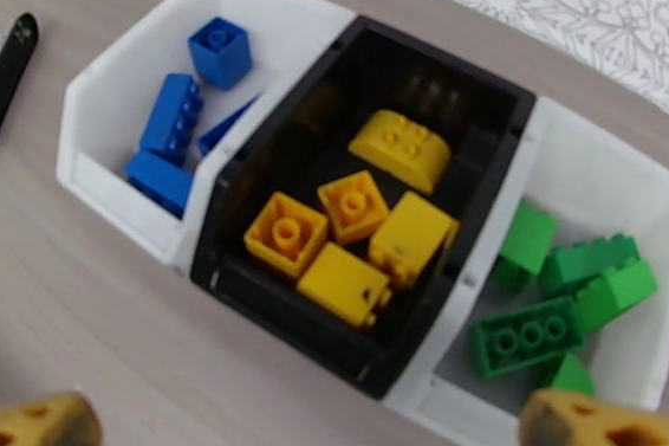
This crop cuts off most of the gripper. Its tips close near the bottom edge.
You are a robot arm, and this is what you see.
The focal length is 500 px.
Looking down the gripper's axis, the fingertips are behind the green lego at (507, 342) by 12.0 cm.
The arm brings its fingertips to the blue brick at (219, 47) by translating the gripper 7.0 cm to the left, 1.6 cm up and 28.7 cm forward.
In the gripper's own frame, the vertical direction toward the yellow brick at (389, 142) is down.
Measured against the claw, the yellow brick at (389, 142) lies right.
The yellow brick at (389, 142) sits 31.0 cm from the camera.
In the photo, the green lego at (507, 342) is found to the right of the gripper.
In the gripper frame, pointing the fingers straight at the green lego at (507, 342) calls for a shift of 10.3 cm to the right and 10.4 cm down.
